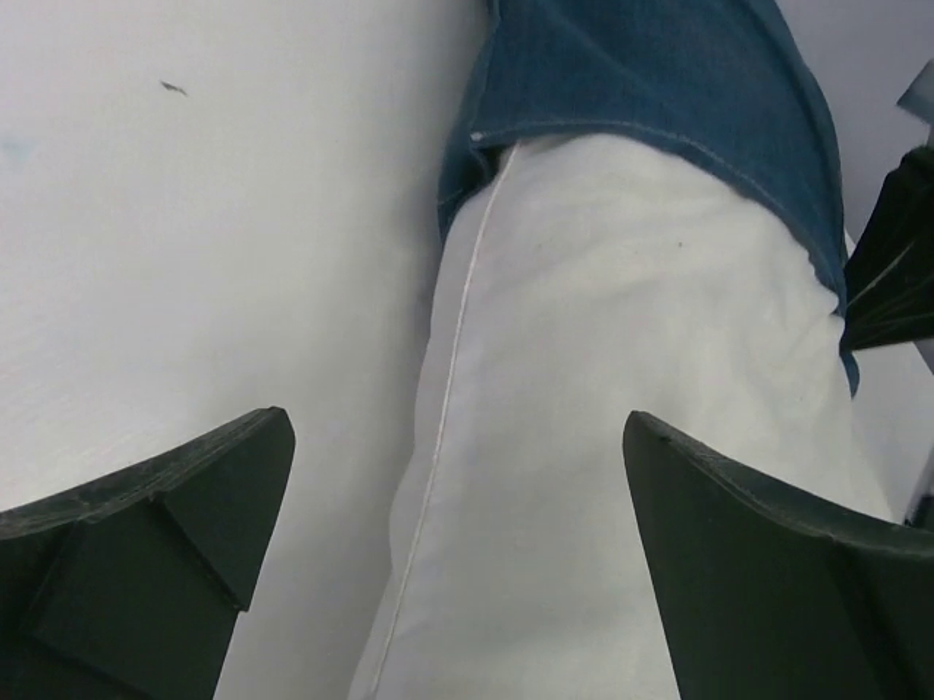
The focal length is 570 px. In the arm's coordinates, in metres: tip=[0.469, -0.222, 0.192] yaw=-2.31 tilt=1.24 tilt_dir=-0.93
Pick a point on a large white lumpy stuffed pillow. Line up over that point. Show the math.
Large white lumpy stuffed pillow: at (615, 283)
Going straight down, the gripper lands at: (306, 473)
Offset right in the image ~ 0.093 m
Offset up in the image ~ 0.074 m
Image right, in the arm's axes = (cos(yaw), sin(yaw)) = (cos(-2.31), sin(-2.31)) = (-0.674, -0.739)
Image up, in the arm's axes = (-sin(yaw), cos(yaw)) = (0.739, -0.674)
Move = offset right * image right + offset up * image up = 0.093 * (-0.674, -0.739) + 0.074 * (0.739, -0.674) = (-0.008, -0.119) m
New position = tip + move = (0.469, -0.222) + (-0.008, -0.119) = (0.461, -0.341) m
Length of the move = sqrt((-0.008)**2 + (-0.119)**2) = 0.119 m
Already lined up (within 0.02 m)? 0.119 >= 0.02, so no
